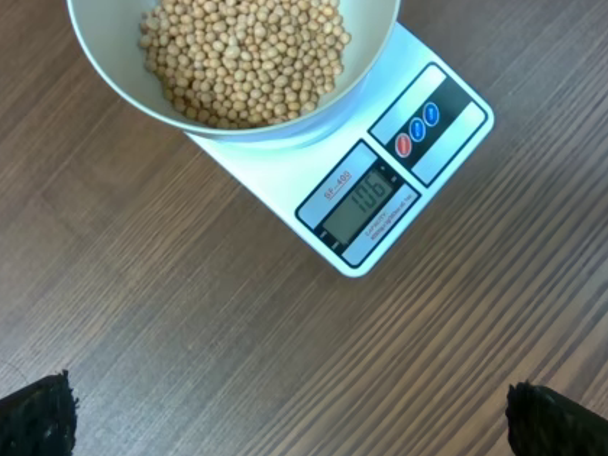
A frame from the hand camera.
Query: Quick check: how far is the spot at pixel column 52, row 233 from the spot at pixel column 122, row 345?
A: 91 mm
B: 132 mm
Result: A
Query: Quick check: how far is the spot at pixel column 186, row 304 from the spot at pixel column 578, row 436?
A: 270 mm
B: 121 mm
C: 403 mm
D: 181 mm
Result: A
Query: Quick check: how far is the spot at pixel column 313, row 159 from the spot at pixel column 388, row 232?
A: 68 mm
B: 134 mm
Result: A
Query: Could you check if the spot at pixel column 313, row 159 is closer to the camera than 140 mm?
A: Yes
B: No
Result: B
